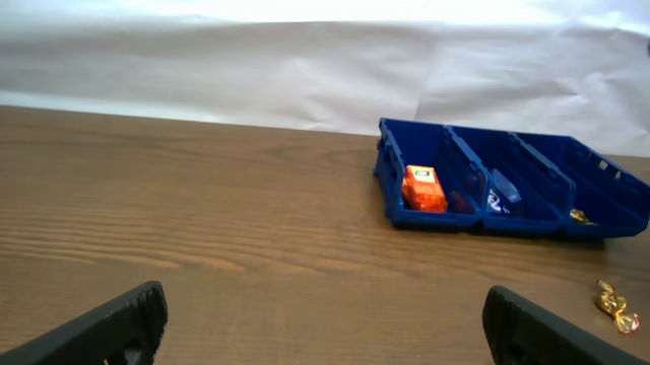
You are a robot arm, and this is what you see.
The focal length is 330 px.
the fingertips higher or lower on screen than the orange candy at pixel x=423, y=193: lower
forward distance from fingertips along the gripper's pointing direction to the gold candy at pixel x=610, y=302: 178 mm
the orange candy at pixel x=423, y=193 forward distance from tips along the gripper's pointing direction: 278 mm
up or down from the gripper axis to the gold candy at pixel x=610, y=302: down
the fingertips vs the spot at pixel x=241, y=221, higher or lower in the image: lower
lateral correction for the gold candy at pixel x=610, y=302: right: 272 mm
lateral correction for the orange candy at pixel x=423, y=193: right
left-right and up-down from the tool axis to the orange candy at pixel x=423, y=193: right: 106 mm, down: 109 mm
